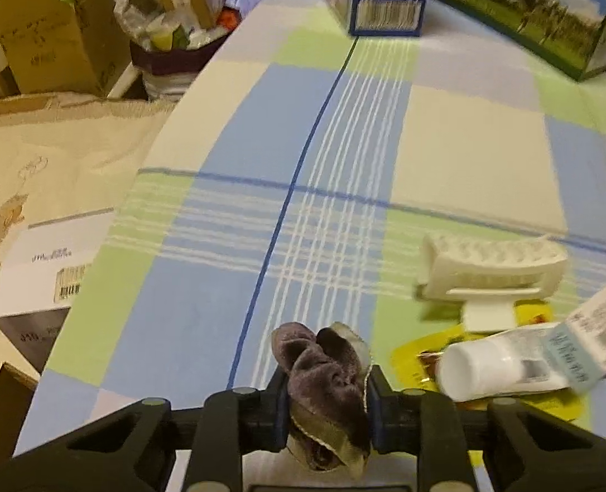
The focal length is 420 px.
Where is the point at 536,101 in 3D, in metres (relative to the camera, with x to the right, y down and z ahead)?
(0.255, -0.165, 0.391)

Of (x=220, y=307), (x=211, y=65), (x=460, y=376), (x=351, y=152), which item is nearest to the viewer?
(x=460, y=376)

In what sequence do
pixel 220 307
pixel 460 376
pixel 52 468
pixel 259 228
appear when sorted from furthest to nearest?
pixel 259 228 > pixel 220 307 > pixel 460 376 > pixel 52 468

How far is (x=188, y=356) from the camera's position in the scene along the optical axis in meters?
0.228

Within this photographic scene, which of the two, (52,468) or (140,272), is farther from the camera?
(140,272)

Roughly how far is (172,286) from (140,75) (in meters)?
0.995

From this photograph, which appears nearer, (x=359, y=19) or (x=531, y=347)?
(x=531, y=347)

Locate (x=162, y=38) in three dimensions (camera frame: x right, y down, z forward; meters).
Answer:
(-0.341, -0.498, 0.871)

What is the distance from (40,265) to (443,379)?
14.82 inches

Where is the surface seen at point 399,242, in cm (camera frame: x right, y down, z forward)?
(6.5, -0.2, 27.7)

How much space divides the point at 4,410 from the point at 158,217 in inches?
12.01

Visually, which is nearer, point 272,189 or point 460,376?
point 460,376

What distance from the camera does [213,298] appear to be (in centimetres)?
25.1

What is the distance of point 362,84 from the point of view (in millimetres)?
391

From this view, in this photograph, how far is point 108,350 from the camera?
0.749ft

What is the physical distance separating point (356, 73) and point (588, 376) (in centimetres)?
34.9

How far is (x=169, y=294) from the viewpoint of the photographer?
9.94 inches

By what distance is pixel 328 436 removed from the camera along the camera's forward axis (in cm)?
11.8

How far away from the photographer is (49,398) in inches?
8.15

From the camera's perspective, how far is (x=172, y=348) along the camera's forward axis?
231mm

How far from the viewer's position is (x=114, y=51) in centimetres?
96.1

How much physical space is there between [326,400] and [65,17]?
40.51 inches

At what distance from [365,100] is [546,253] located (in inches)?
9.08
